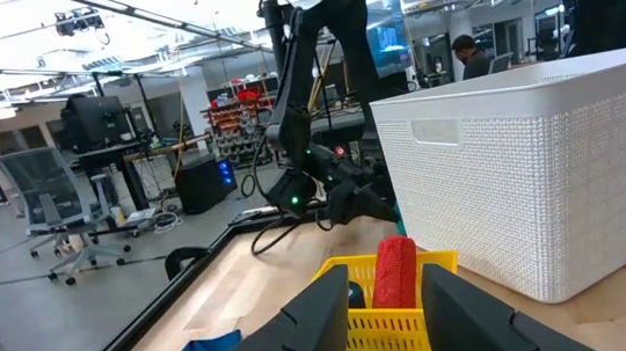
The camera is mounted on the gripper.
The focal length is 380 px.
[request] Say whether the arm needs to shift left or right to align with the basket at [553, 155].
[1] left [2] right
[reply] [2]
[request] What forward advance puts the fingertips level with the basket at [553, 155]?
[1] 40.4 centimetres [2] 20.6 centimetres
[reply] [2]
